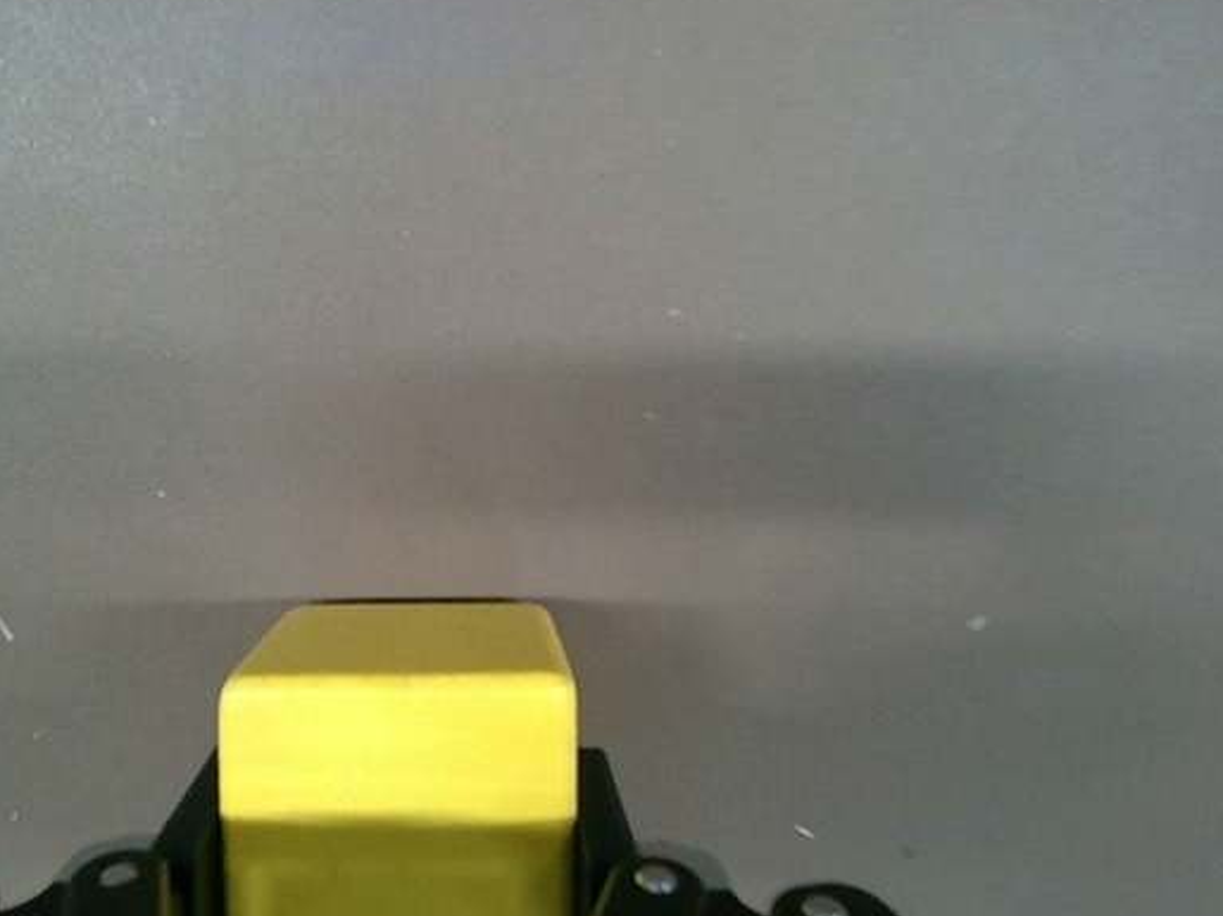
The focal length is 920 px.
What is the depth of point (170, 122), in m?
0.16
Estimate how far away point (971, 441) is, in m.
0.17
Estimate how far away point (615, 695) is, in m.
0.18
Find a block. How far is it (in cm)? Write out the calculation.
Pixel: (393, 733)
Endpoints: (222, 806), (574, 806)
Size in the image = 574 − 222 = 352 px
Real size ≈ 4.9 cm
Distance = focal length × real size ÷ size in the image = 920 × 4.9 ÷ 352 = 12.8 cm
